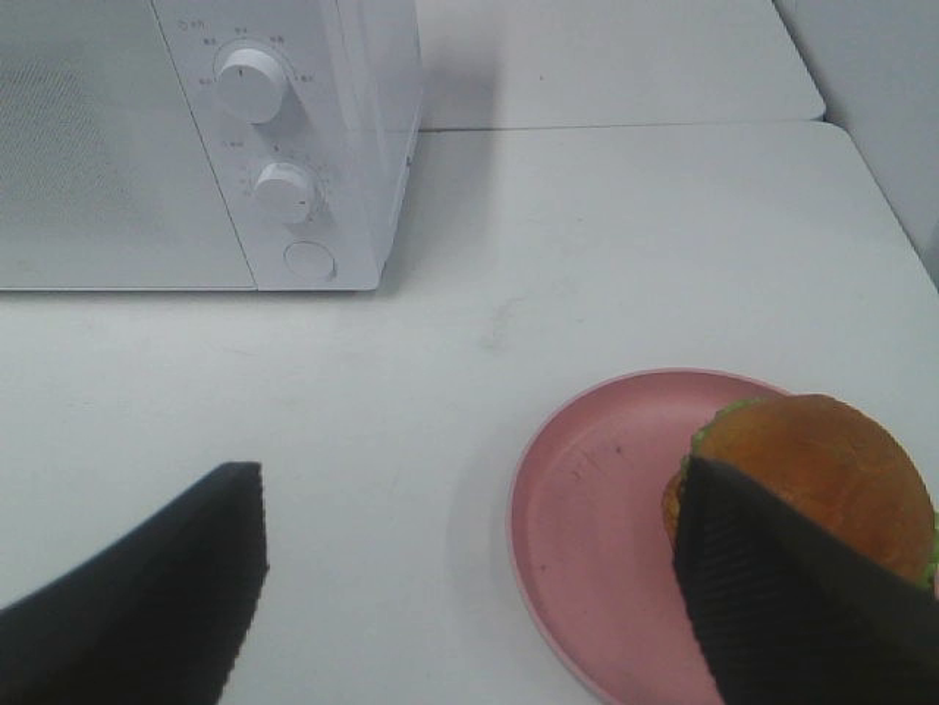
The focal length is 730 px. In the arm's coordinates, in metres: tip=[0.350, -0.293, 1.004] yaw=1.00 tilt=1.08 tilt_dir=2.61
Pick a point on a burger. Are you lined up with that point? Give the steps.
Burger: at (816, 467)
Spot straight below the gripper: below the picture
Gap right in the picture ≈ 0.140 m
Gap up in the picture ≈ 0.101 m
Picture right, in the arm's axes = (cos(yaw), sin(yaw)) = (cos(1.00), sin(1.00)) = (0.540, 0.841)
Picture up, in the arm's axes = (-sin(yaw), cos(yaw)) = (-0.841, 0.540)
Move = gap right × picture right + gap up × picture up = 0.140 × (0.540, 0.841) + 0.101 × (-0.841, 0.540) = (-0.009, 0.172) m
New position = tip + move = (0.350, -0.293) + (-0.009, 0.172) = (0.341, -0.121) m
Distance to move = √((-0.009)² + 0.172²) = 0.172 m
Lined up (within 0.02 m)? 0.172 ≥ 0.02, so no
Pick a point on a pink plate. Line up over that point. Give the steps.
Pink plate: at (594, 514)
Spot straight below the gripper: below the picture
Gap right in the picture ≈ 0.059 m
Gap up in the picture ≈ 0.133 m
Picture right, in the arm's axes = (cos(yaw), sin(yaw)) = (cos(1.00), sin(1.00)) = (0.540, 0.841)
Picture up, in the arm's axes = (-sin(yaw), cos(yaw)) = (-0.841, 0.540)
Move = gap right × picture right + gap up × picture up = 0.059 × (0.540, 0.841) + 0.133 × (-0.841, 0.540) = (-0.080, 0.121) m
New position = tip + move = (0.350, -0.293) + (-0.080, 0.121) = (0.270, -0.172) m
Distance to move = √((-0.080)² + 0.121²) = 0.145 m
Already lined up (within 0.02 m)? 0.145 ≥ 0.02, so no
